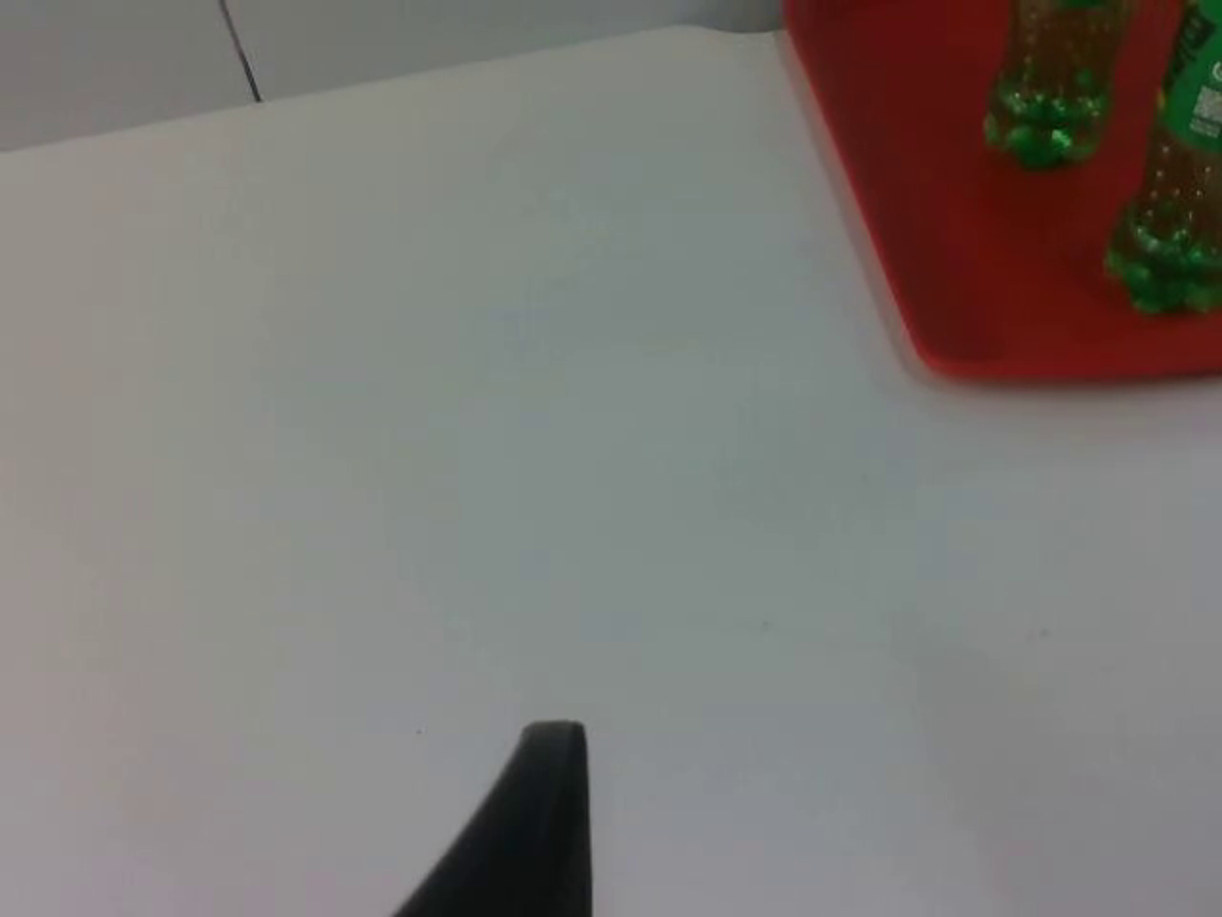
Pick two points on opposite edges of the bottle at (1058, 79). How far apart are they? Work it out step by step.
True size ≈ 5.5 cm
Edges: (1000, 67), (1111, 91)
Size in the image = √((1111 - 1000)² + (91 - 67)²) = 114 px
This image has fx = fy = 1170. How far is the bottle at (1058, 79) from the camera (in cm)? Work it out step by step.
Distance from the camera = focal length × true size / size in the image = 1170 × 5.5 / 114 = 56.4 cm
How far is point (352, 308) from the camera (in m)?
0.587
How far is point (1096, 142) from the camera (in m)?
0.613
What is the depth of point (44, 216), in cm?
65.1
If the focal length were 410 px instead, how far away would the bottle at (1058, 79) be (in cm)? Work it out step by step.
Distance from the camera = focal length × true size / size in the image = 410 × 5.5 / 114 = 19.8 cm
